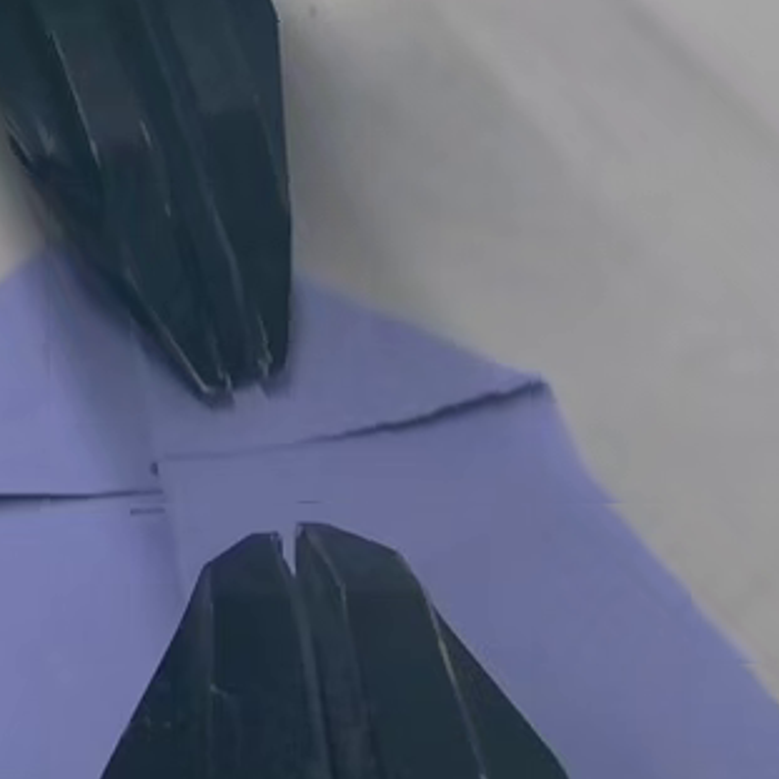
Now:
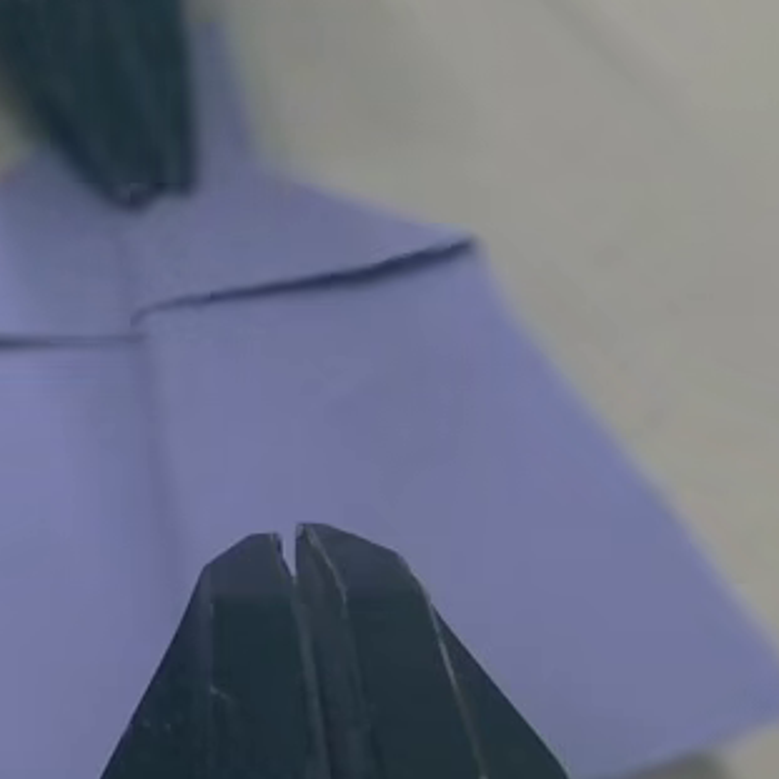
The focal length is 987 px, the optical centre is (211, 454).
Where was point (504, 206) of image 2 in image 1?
[578, 312]
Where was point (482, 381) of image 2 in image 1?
[574, 542]
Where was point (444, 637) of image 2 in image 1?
on the gripper
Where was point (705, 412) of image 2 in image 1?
out of view
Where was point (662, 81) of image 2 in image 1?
[743, 158]
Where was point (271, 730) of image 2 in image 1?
on the gripper
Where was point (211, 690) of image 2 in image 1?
on the gripper
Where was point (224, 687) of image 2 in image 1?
on the gripper
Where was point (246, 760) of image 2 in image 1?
on the gripper
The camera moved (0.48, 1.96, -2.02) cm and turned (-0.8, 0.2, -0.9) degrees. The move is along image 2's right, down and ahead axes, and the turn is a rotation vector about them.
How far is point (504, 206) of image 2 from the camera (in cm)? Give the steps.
Match in image 1: (578, 312)
Lens distortion: small
Corrected for the turn = (578, 312) rotated by (0.8, -0.2, 0.9) degrees = (577, 304)
Shift in y = 304 − 206 = 98 px
Pixels from centre = 304 − 454 = -150 px
Depth = (focal length × move down − pixels from centre × move ahead) / shift = (987 × 1.96 − (-150) × (-2.02)) / 98 = (1934.52 − 303) / 98 = 1631.52 / 98 = 16.6 cm
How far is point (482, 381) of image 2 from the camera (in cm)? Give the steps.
Match in image 1: (574, 542)
Lens distortion: small
Corrected for the turn = (574, 542) rotated by (0.8, -0.2, 0.9) degrees = (568, 534)
Shift in y = 534 − 381 = 153 px
Pixels from centre = 534 − 454 = 80 px
Depth = (focal length × move down − pixels from centre × move ahead) / shift = (987 × 1.96 − 80 × (-2.02)) / 153 = (1934.52 − (-161.6)) / 153 = 2096.12 / 153 = 13.7 cm
